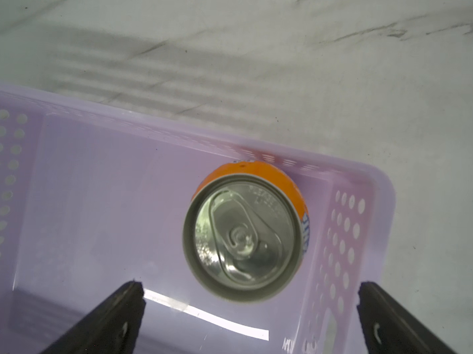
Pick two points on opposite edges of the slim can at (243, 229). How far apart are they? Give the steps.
Physical span ≈ 5.5 cm
Endpoints: (189, 205), (302, 256)
Span in pixels = √((302 − 189)² + (256 − 205)²) = 124 px
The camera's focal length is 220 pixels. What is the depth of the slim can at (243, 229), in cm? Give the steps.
Depth = focal length × physical span ÷ span in pixels = 220 × 5.5 ÷ 124 = 9.8 cm
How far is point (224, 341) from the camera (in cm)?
21.7
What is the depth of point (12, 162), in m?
0.228
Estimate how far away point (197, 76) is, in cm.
22.2
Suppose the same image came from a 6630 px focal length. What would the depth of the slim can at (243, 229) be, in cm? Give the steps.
Depth = focal length × physical span ÷ span in pixels = 6630 × 5.5 ÷ 124 = 294.1 cm
